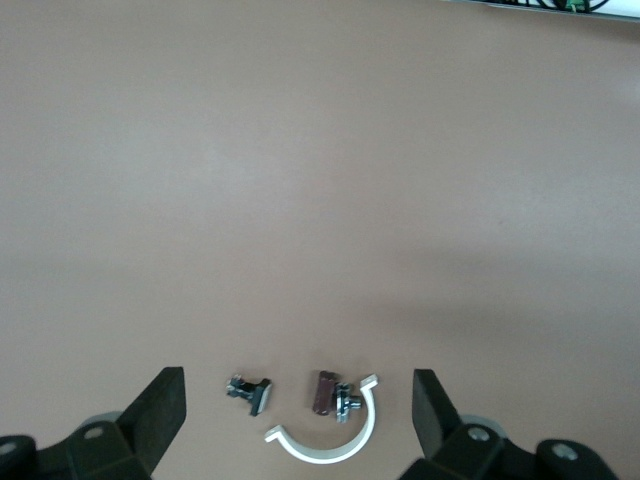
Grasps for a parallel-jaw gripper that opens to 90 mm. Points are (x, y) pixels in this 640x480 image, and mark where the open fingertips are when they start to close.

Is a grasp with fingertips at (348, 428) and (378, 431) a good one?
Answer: Yes

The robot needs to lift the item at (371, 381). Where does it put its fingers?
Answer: [[337, 434], [350, 463]]

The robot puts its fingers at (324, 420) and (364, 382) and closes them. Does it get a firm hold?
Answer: No

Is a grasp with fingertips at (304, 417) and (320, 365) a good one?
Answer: No

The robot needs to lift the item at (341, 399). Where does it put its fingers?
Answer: [[322, 419], [347, 372]]

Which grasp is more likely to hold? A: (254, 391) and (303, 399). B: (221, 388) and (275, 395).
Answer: B

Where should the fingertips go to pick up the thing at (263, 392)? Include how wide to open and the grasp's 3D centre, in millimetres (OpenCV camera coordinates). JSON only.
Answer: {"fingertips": [[225, 393], [274, 391]], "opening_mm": 79, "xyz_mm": [-116, 235, 613]}

